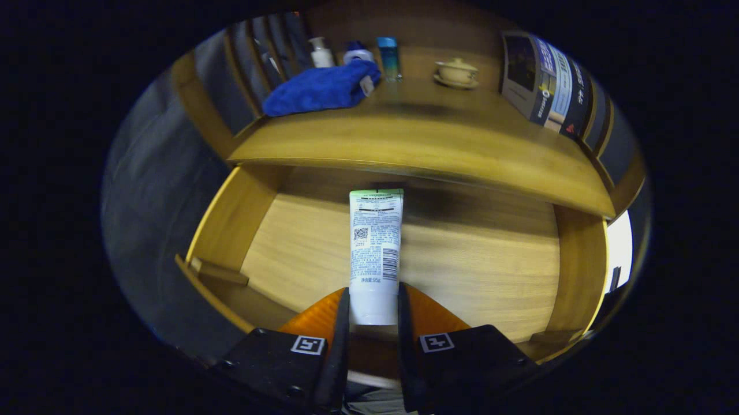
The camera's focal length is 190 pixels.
**Question:** What is the distance between the camera and the blue cloth at [320, 89]? Report lengths in centimetres.
**Answer:** 21.6 cm

**Question:** Depth comparison between the spot at pixel [517, 185] and the desk at [415, 138]: which is farther?
**Answer:** the desk at [415, 138]

**Question:** How far from the camera would you say the spot at pixel [239, 143] is? Report lengths in centimetres.
**Answer:** 21.7 cm

**Question:** how much deeper in the frame is the spot at pixel [405, 109] than the spot at pixel [405, 162]
Report lengths in centimetres.
**Answer:** 6.1 cm

